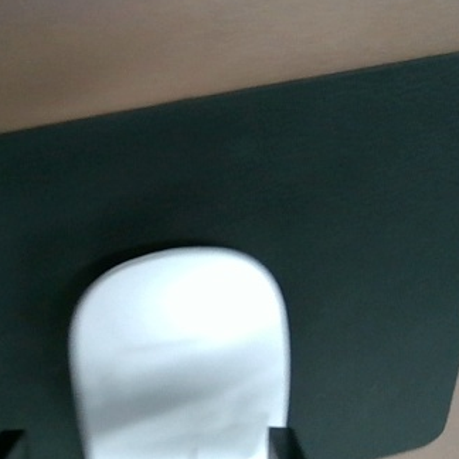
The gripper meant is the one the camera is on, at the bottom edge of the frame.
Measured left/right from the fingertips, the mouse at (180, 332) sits 1.0 centimetres right.
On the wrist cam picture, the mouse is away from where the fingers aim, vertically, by 4.0 centimetres up.
